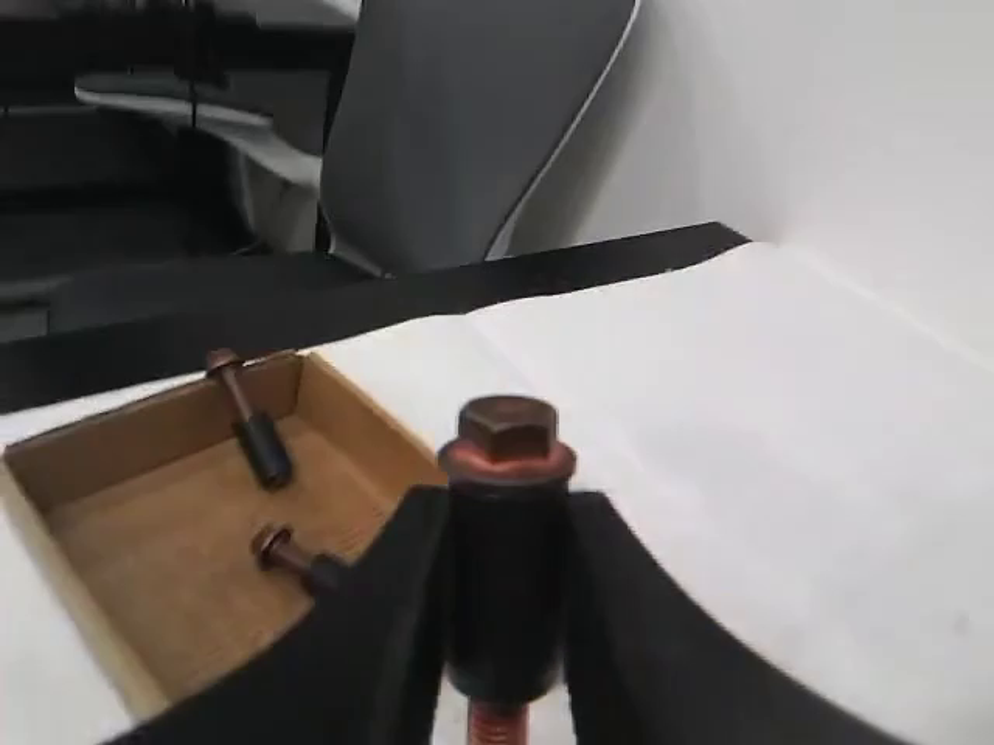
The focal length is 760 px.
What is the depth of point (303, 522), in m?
0.37
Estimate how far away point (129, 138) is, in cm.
238.4
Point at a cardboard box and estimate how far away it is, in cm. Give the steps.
Position in the image: (157, 576)
Edges: (59, 595), (377, 406)
Size in pixels = sqrt((377 - 59)**2 + (595 - 406)**2) = 370 px
Real size ~ 15.6 cm
Distance from the camera = focal length * real size / size in pixels = 760 * 15.6 / 370 = 32.0 cm
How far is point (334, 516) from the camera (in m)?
0.37
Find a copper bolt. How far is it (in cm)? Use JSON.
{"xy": [505, 443], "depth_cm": 10.7}
